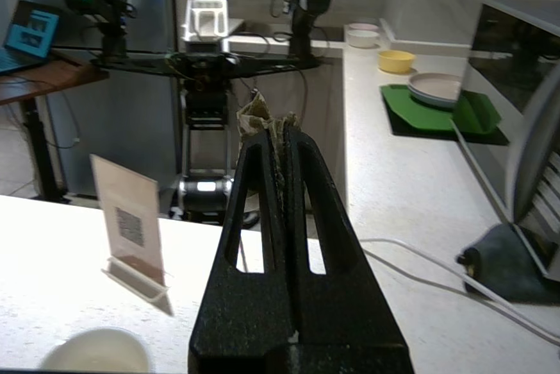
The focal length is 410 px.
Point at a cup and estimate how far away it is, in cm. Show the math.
Position in the image: (96, 353)
Endpoints: (54, 348), (148, 351)
Apparent span = sqrt((148 - 54)**2 + (351 - 348)**2) = 94 px
Physical span ~ 7.7 cm
Distance = focal length * physical span / apparent span = 410 * 7.7 / 94 = 33.6 cm
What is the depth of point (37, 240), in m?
0.585
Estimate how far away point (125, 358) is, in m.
0.331
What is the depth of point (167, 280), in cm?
52.0
